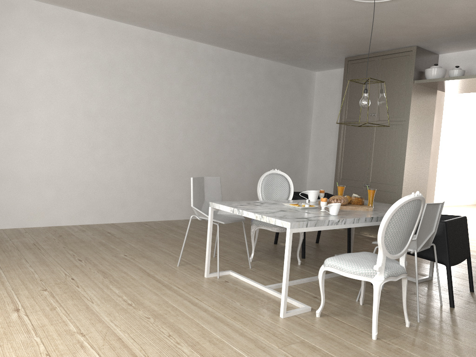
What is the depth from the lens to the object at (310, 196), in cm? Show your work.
Edges: (299, 194), (319, 194)
True span across the line of sight ≈ 17.0 cm
Apparent span = 319 − 299 = 20 px
Focal length ≈ 410 px
Distance from the camera = focal length × true span ÷ apparent span = 410 × 17.0 ÷ 20 = 348.5 cm
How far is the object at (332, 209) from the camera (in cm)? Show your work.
Edges: (321, 209), (339, 209)
True span across the line of sight ≈ 12.8 cm
Apparent span = 339 − 321 = 18 px
Distance from the camera = focal length × true span ÷ apparent span = 410 × 12.8 ÷ 18 = 291.6 cm
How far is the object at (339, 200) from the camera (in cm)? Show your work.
Edges: (328, 199), (348, 201)
True span across the line of sight ≈ 16.0 cm
Apparent span = √((348 − 328)² + (201 − 199)²) = 20 px
Distance from the camera = focal length × true span ÷ apparent span = 410 × 16.0 ÷ 20 = 328.0 cm
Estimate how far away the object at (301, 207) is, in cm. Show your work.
Edges: (285, 205), (318, 206)
True span across the line of sight ≈ 25.8 cm
Apparent span = √((318 − 285)² + (206 − 205)²) = 33 px
Distance from the camera = focal length × true span ÷ apparent span = 410 × 25.8 ÷ 33 = 320.5 cm
